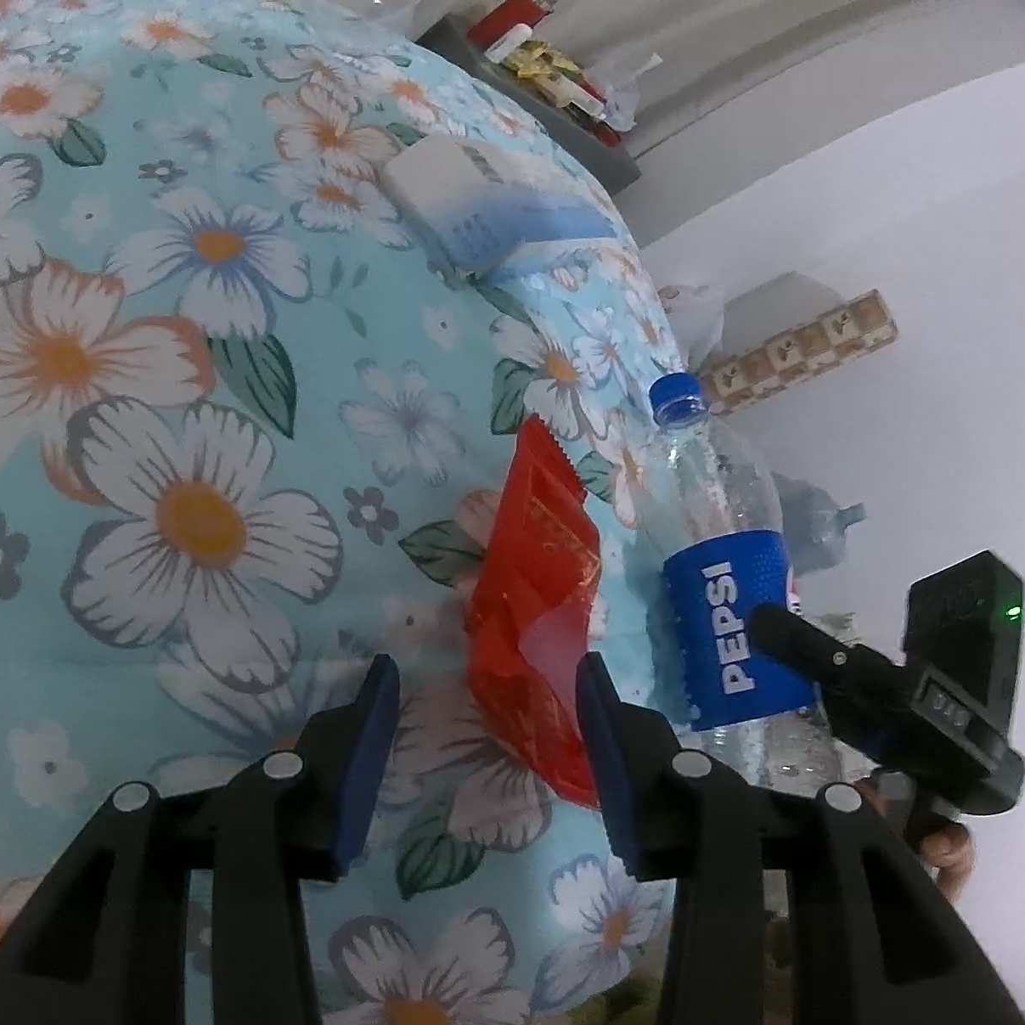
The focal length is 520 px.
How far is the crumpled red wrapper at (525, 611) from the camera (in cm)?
15.3
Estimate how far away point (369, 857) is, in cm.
10.8
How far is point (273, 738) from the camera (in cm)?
10.4
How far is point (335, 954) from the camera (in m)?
0.09
